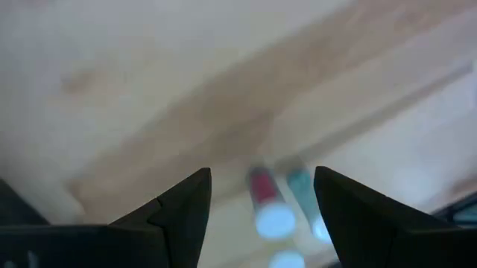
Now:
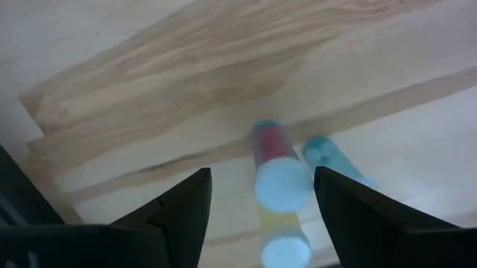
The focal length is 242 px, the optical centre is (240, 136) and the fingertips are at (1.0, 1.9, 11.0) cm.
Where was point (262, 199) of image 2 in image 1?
[262, 231]
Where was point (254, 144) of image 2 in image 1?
[250, 188]
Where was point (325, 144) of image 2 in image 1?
[303, 175]
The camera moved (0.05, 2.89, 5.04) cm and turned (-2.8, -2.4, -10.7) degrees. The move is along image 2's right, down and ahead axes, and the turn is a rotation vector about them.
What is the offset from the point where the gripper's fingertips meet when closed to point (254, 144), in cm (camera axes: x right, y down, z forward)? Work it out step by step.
Same point in image 1: (250, 188)
Lens distortion: small
With the camera's turn undone = (250, 188) rotated by (2.8, 2.4, 10.7) degrees = (251, 178)
Parallax in y = 178 - 144 = 34 px
Pixels from centre = 178 - 136 = 42 px
Depth = (focal length · move down - pixels from centre · move ahead) / parallax = (242 · 2.89 - 42 · 5.04) / 34 = (699.38 - 211.68) / 34 = 487.7 / 34 = 14.3 cm
Right of the camera = (x - centre x) · depth / focal length = (254 - 240) · 14.3 / 242 = 0.8 cm
Down from the camera = (y - centre y) · depth / focal length = (144 - 136) · 14.3 / 242 = 0.5 cm
Offset = (right, down, depth) - fingertips = (0.8, 0.5, 14.3) - (1.0, 1.9, 11.0) = (-0.2, -1.4, 3.3) cm
Would the fingertips close on that exact spot? no
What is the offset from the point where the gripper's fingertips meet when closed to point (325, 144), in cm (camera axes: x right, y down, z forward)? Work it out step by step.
Same point in image 1: (303, 175)
Lens distortion: small
With the camera's turn undone = (303, 175) rotated by (2.8, 2.4, 10.7) degrees = (306, 175)
Parallax in y = 175 - 144 = 31 px
Pixels from centre = 175 - 136 = 39 px
Depth = (focal length · move down - pixels from centre · move ahead) / parallax = (242 · 2.89 - 39 · 5.04) / 31 = (699.38 - 196.56) / 31 = 502.82 / 31 = 16.2 cm
Right of the camera = (x - centre x) · depth / focal length = (325 - 240) · 16.2 / 242 = 5.7 cm
Down from the camera = (y - centre y) · depth / focal length = (144 - 136) · 16.2 / 242 = 0.5 cm
Offset = (right, down, depth) - fingertips = (5.7, 0.5, 16.2) - (1.0, 1.9, 11.0) = (4.7, -1.4, 5.2) cm
Would the fingertips close on that exact spot? no
